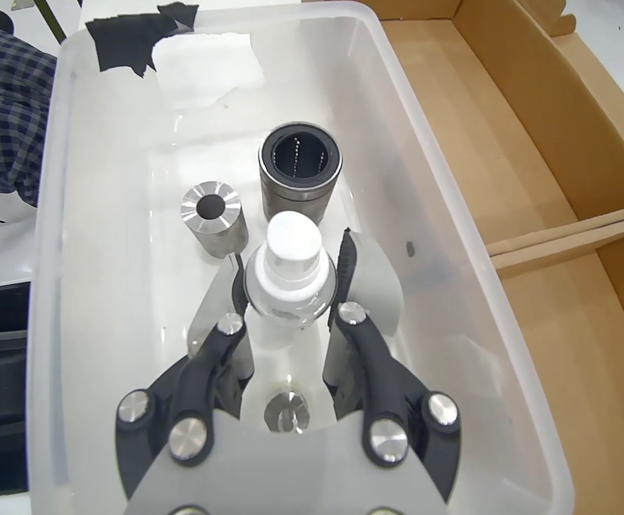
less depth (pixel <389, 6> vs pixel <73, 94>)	Pixel <73, 94>
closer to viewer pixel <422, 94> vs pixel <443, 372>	Pixel <443, 372>
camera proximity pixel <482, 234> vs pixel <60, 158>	Pixel <60, 158>
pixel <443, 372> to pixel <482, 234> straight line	136 millimetres
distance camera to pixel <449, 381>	151 millimetres
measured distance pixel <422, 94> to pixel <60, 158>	313 millimetres
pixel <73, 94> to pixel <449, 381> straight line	277 millimetres
